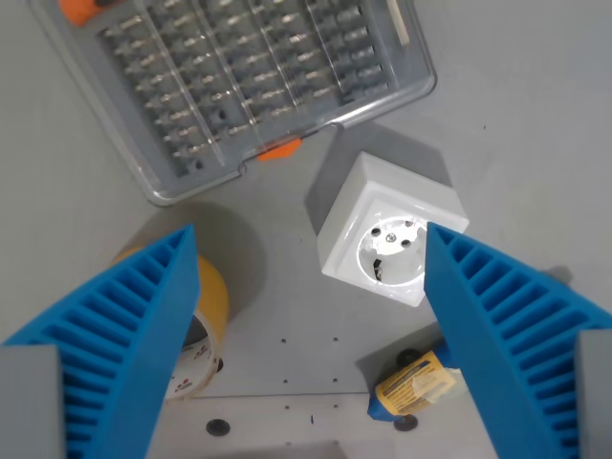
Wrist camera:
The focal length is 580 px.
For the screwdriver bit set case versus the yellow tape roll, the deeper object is the yellow tape roll.
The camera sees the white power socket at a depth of 0.328 m.
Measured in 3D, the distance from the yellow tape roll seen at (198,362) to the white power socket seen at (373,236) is 0.141 m.
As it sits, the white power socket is 0.051 m tall.
